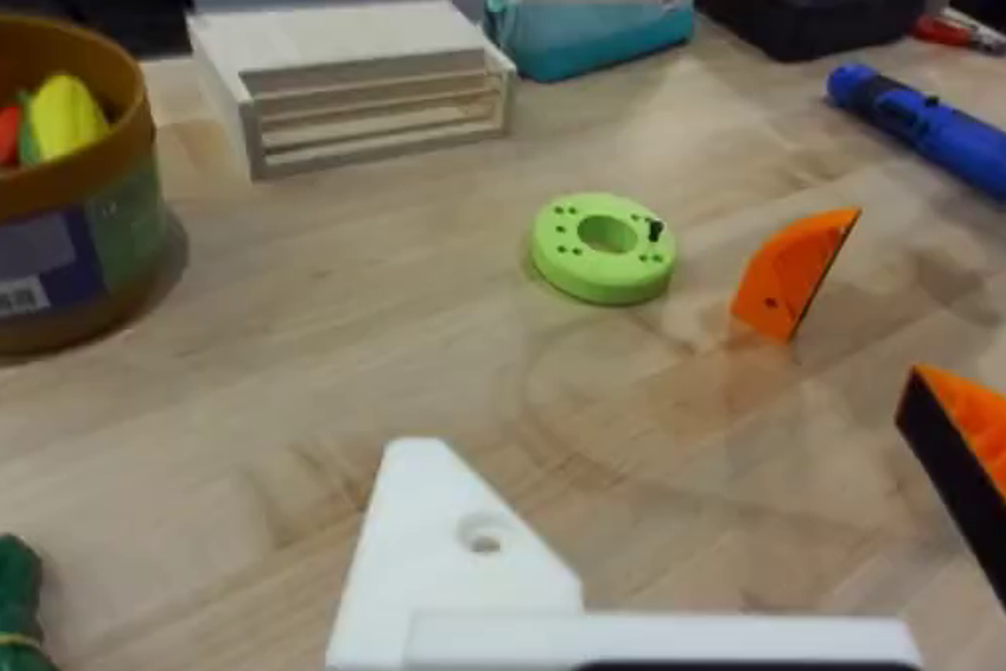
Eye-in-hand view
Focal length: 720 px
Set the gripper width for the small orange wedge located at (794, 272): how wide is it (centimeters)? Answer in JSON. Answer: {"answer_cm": 3.7}
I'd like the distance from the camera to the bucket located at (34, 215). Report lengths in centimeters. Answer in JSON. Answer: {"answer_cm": 28.1}
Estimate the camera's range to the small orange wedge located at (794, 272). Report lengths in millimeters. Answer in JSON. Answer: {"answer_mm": 397}
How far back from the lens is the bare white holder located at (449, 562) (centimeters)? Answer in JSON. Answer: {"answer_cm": 10.4}
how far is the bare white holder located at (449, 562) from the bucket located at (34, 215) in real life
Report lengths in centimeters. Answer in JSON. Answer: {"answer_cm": 27.4}
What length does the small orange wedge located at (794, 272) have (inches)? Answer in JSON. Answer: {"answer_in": 3.1}
